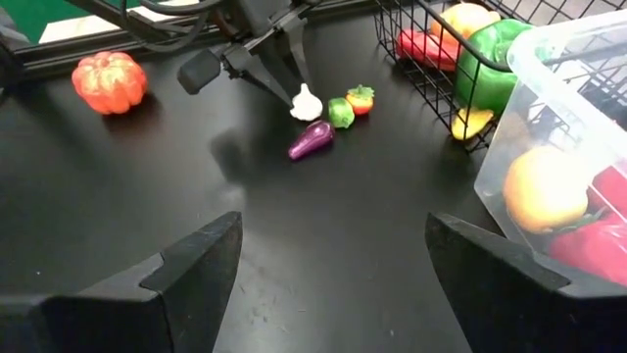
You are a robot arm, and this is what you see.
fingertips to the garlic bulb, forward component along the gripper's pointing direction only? About 27.5 cm.
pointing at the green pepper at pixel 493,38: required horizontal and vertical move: 14.8 cm to the right and 6.9 cm up.
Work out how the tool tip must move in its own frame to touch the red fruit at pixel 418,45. 12.5 cm to the right, 6.6 cm up and 34.3 cm forward.
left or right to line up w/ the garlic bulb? Left.
